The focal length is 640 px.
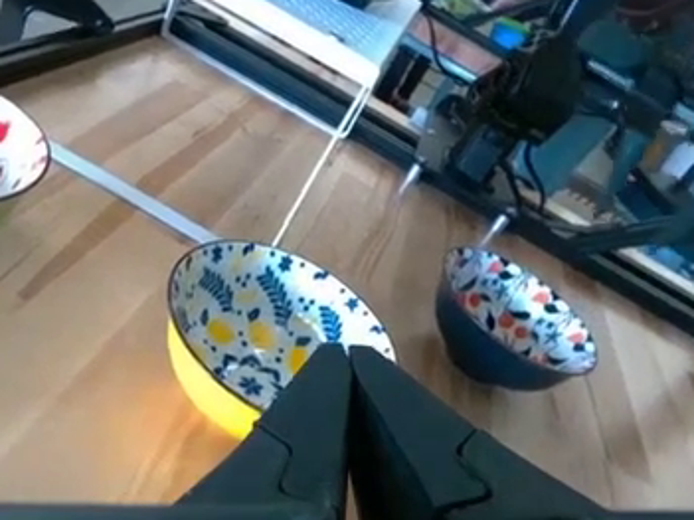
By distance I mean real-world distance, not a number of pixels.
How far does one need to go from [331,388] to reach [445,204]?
615mm

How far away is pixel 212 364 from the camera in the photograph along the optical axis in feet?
1.053

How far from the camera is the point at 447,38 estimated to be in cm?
168.1

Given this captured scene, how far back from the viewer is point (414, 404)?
0.269 feet

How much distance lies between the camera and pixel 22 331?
290 millimetres

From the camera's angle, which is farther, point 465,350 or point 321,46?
point 465,350

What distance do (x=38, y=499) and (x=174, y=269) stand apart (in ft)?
0.362

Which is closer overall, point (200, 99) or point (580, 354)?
point (580, 354)

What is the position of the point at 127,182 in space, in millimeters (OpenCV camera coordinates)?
(-151, -53, 430)

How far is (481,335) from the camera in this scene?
40.8cm

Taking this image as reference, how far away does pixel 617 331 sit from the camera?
0.645 meters

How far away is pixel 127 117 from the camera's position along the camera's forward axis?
19.67 inches

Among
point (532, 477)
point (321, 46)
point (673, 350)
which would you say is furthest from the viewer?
point (673, 350)

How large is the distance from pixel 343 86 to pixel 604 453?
1.611ft

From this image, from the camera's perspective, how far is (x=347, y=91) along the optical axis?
2.453 ft

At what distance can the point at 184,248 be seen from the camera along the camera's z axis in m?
0.405

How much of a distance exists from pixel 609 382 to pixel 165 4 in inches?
23.11

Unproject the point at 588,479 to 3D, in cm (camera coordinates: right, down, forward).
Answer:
(15.5, 14.2, 42.5)

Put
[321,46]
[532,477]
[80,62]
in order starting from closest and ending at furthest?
[532,477]
[321,46]
[80,62]

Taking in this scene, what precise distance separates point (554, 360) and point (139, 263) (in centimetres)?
27.9

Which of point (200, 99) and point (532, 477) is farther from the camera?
point (200, 99)

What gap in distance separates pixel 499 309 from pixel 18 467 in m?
0.343

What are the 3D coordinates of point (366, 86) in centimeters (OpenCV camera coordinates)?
(1.0, -9.5, 35.2)
